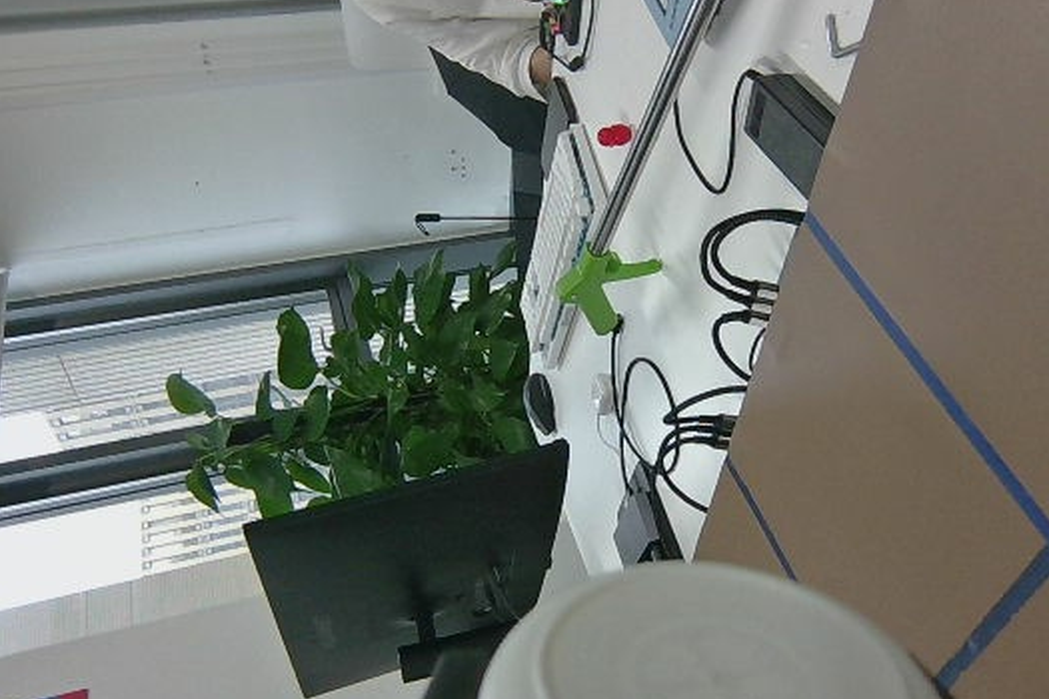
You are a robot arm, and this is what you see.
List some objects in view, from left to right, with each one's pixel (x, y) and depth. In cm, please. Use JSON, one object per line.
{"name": "black monitor", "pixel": [374, 584], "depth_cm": 99.6}
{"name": "black computer mouse", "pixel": [538, 396], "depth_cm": 156.3}
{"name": "white keyboard", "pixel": [574, 186], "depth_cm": 112.6}
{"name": "green plastic clamp", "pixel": [584, 284], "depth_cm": 93.5}
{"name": "red plastic object", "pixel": [620, 134], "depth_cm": 99.5}
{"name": "black power adapter", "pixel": [644, 532], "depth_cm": 112.8}
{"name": "black power adapter", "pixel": [784, 118], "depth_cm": 65.2}

